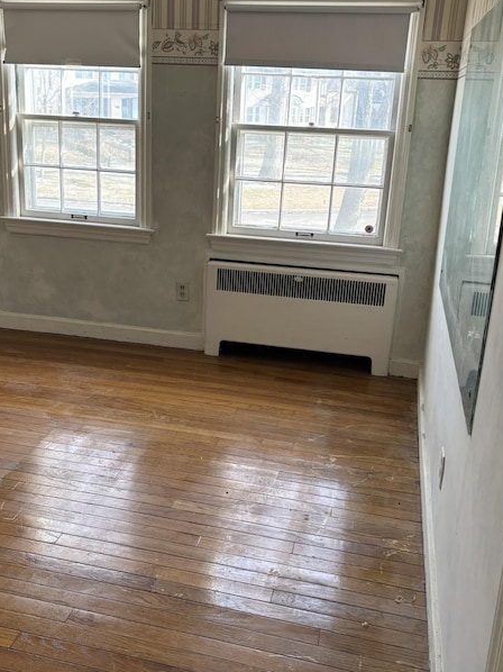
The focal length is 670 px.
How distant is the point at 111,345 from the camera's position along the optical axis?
4460mm

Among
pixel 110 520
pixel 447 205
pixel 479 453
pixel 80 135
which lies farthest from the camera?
pixel 80 135

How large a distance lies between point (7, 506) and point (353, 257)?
2.42 metres

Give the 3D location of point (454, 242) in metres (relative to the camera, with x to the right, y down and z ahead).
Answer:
(0.82, -0.38, 2.74)

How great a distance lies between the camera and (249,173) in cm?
410

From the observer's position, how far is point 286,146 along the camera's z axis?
4008 mm

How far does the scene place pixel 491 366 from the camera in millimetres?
1642

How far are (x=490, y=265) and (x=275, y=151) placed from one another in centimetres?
249

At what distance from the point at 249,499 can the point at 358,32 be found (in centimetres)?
259

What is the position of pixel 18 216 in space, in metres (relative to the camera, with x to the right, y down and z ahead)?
(-1.57, -0.81, 4.41)

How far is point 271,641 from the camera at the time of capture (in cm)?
213

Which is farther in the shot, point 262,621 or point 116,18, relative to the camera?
point 116,18

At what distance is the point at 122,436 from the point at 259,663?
4.88ft

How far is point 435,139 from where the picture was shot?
3.82 metres

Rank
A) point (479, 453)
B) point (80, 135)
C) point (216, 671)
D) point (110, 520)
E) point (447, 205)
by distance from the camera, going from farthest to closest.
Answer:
1. point (80, 135)
2. point (447, 205)
3. point (110, 520)
4. point (216, 671)
5. point (479, 453)

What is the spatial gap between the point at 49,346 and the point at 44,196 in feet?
3.33

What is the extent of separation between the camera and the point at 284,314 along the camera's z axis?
4224 millimetres

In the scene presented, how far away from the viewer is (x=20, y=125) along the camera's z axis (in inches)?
168

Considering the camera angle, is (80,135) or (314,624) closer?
(314,624)

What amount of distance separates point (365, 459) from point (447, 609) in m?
1.29

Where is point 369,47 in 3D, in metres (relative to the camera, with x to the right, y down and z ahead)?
(0.66, -1.60, 3.70)

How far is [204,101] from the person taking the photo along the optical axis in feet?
13.1
